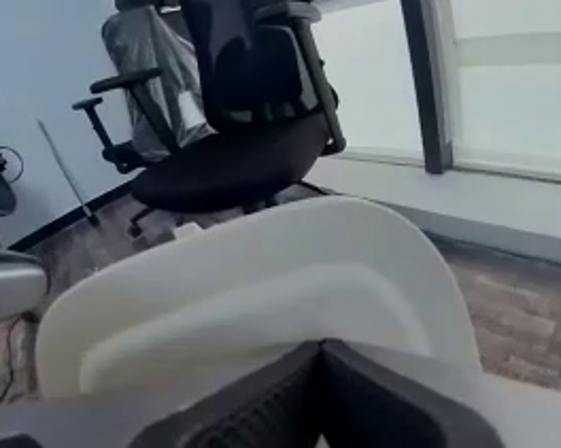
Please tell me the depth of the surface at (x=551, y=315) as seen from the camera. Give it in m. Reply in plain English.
The range from the camera to the surface at (x=551, y=315) is 0.603 m.
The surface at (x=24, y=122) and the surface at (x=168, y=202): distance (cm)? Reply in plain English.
The 3D distance between the surface at (x=24, y=122) and the surface at (x=168, y=202) comes to 202.6 cm.
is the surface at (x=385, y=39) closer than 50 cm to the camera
no
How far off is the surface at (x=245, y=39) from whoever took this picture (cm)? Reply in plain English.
The surface at (x=245, y=39) is at a depth of 97.4 cm.
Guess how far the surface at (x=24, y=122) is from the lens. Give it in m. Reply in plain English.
From the viewpoint of this photo, the surface at (x=24, y=122) is 1.909 m away.
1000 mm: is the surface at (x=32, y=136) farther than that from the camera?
yes
